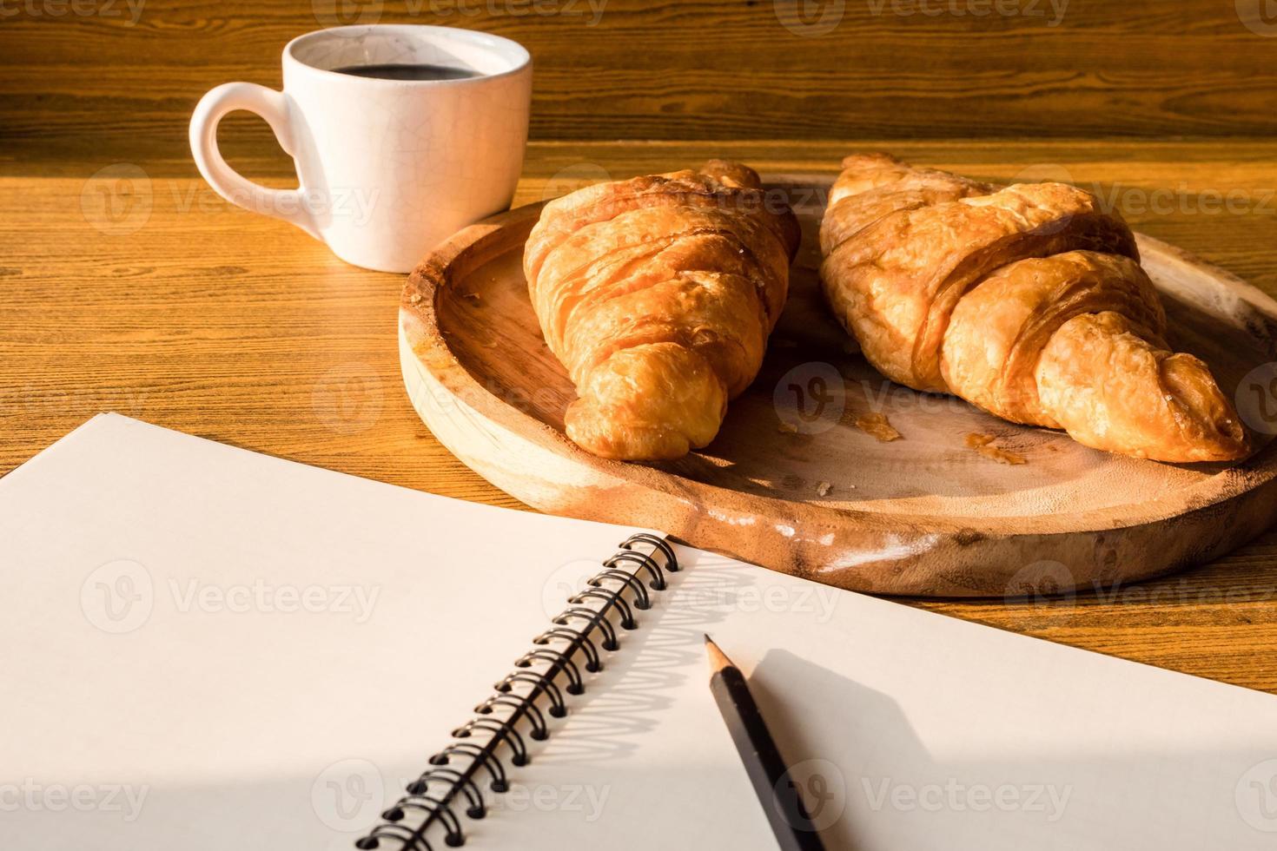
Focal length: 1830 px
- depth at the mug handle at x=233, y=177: 0.599 metres
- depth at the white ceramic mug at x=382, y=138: 0.584 metres
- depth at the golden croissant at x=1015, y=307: 0.521 metres
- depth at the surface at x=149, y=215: 0.669 metres
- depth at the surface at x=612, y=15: 0.756 metres
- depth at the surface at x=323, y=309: 0.605 metres
